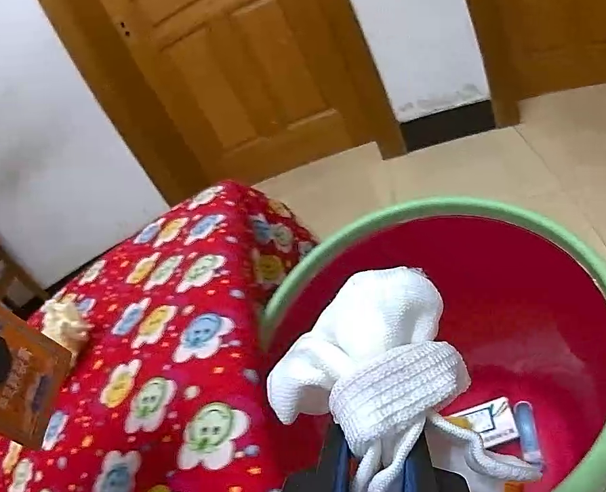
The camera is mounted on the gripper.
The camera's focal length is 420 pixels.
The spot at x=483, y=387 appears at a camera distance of 15.3 inches.
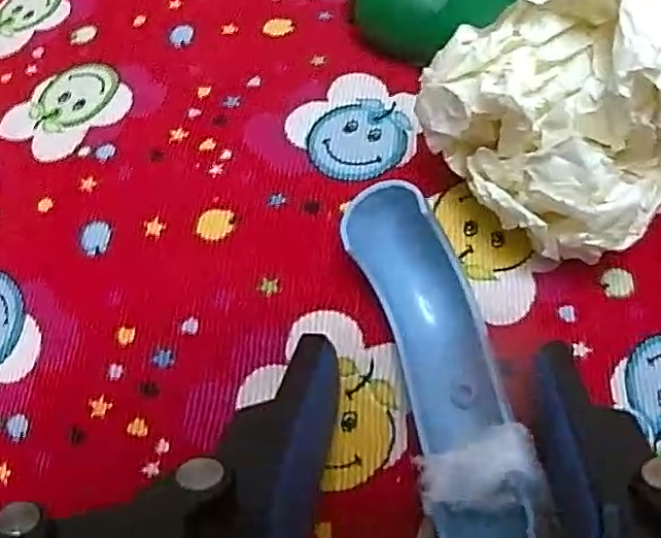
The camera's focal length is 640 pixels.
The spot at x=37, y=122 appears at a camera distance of 6.5 inches.
